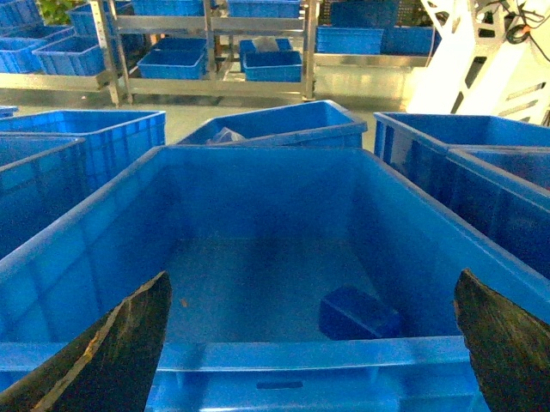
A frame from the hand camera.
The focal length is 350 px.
(1) camera to the large blue plastic crate @ x=258, y=354 distance pls
In cm, please. Roughly is fine.
Solution: 16 cm.
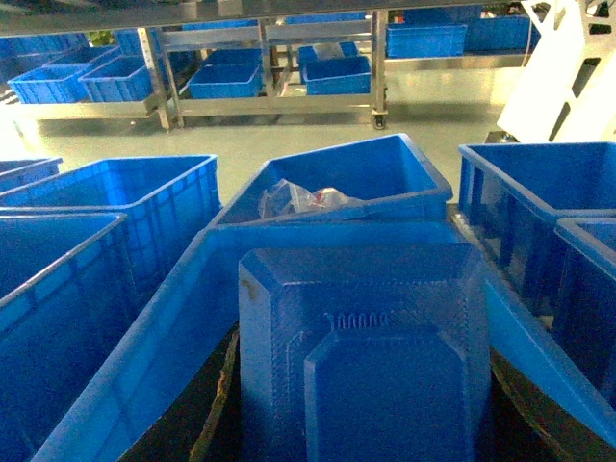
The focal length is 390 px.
(2) camera to the large blue bin @ x=126, y=386 distance pls
In cm, please. Roughly is fine.
Solution: 28 cm.
